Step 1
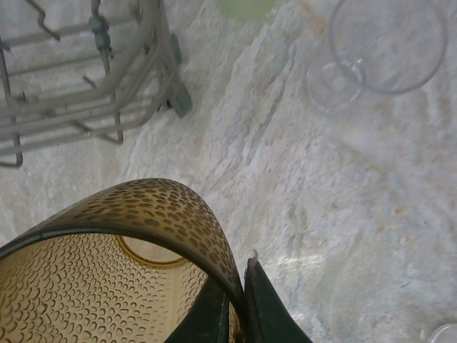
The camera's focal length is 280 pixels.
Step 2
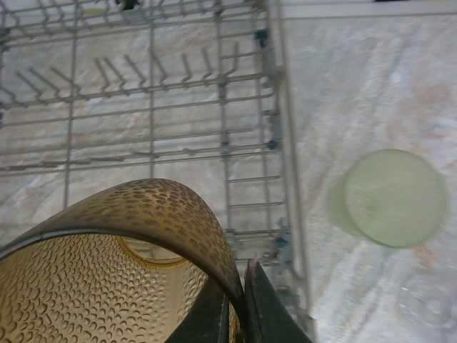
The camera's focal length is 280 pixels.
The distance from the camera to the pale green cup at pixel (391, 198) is 219 millimeters.
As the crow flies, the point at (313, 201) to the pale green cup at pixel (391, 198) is 121 millimeters.
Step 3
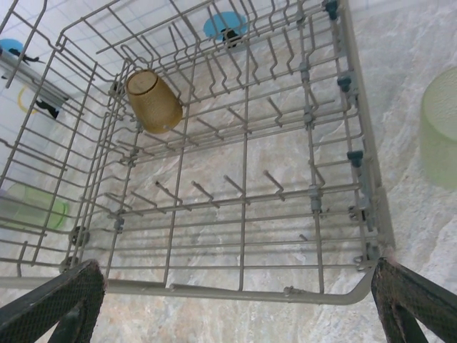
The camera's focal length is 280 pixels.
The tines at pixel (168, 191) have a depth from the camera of 464 millimeters.
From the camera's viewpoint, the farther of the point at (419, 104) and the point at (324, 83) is the point at (324, 83).
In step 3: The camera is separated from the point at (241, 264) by 342 millimeters.
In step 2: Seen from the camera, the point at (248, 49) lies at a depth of 384 millimeters.
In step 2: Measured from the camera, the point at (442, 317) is 296 millimeters away.
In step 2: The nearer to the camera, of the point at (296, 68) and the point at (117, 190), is the point at (117, 190).
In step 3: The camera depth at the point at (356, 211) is 286 millimeters.
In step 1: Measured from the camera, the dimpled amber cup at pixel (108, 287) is 121 millimeters away.
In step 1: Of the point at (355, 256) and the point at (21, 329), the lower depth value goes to the point at (21, 329).
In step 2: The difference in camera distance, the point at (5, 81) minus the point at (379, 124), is 73 millimeters.
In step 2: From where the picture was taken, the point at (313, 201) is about 335 millimeters away.
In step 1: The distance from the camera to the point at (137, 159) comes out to 271 millimeters.
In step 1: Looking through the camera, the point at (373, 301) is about 266 millimeters away.
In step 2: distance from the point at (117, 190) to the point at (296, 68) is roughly 336 millimeters
